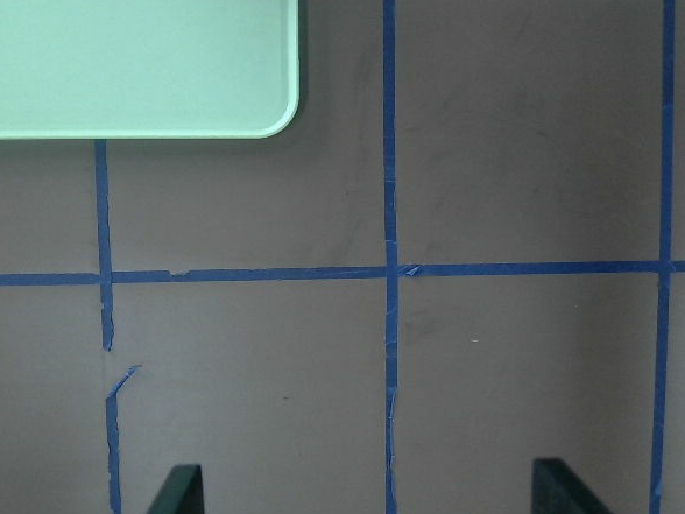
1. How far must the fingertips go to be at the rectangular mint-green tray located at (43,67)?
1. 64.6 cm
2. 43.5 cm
2
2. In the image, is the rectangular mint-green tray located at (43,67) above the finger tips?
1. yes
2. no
1
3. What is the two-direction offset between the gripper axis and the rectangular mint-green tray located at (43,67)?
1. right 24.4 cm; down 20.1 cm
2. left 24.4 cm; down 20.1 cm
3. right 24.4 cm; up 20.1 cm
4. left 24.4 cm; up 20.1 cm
4
